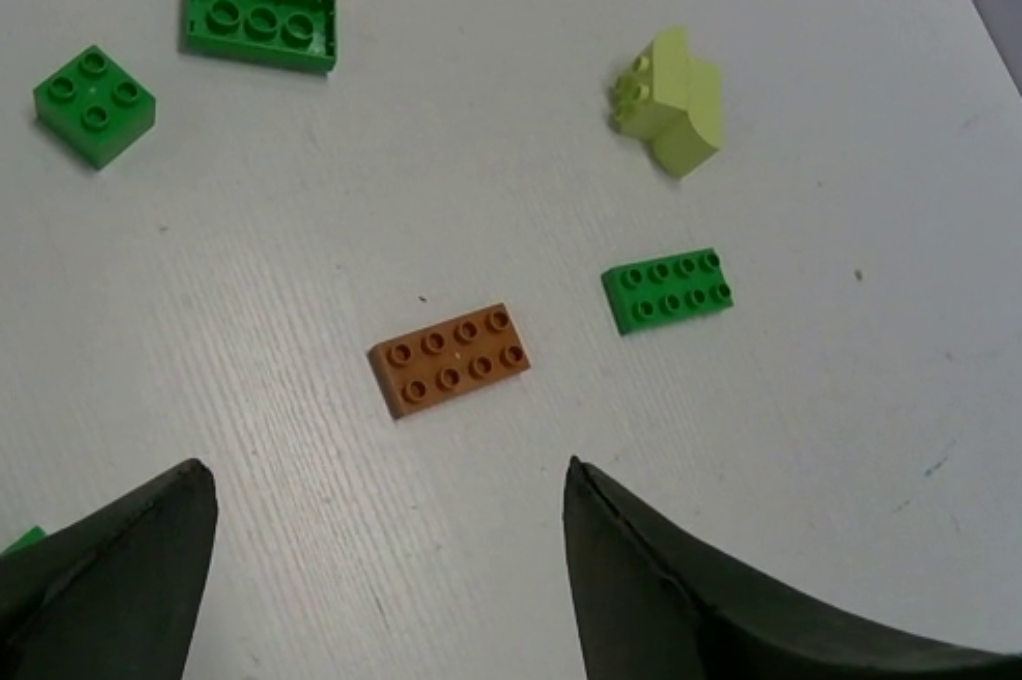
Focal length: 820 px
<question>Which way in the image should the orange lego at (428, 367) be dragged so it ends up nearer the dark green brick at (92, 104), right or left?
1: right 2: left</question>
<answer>2: left</answer>
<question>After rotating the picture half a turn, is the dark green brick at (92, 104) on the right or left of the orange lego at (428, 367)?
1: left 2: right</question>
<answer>2: right</answer>
